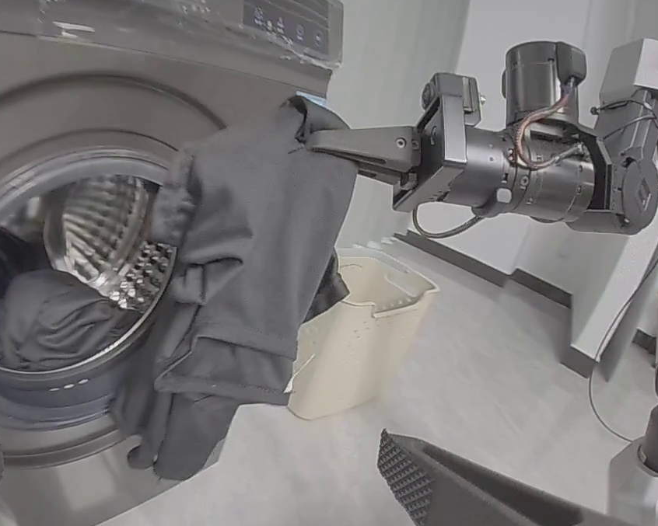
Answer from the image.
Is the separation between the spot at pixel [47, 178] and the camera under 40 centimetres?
yes
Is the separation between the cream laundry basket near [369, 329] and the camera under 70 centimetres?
no
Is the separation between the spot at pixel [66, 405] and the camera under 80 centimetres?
yes
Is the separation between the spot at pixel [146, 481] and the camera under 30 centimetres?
no
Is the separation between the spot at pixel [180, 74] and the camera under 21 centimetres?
no
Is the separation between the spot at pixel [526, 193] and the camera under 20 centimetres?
no
